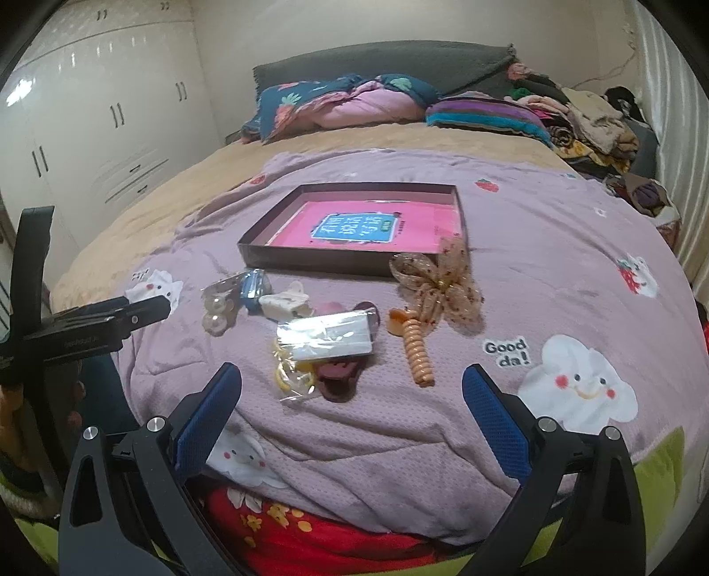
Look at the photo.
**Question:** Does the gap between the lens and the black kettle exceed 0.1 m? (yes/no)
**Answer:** There isn't a black kettle in this view.

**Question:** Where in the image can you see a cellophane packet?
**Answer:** (323,339)

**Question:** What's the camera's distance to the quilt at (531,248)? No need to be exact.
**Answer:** From the viewpoint of this photo, the quilt at (531,248) is 0.33 m away.

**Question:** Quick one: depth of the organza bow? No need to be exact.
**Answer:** The estimated depth of the organza bow from the camera is 0.26 m.

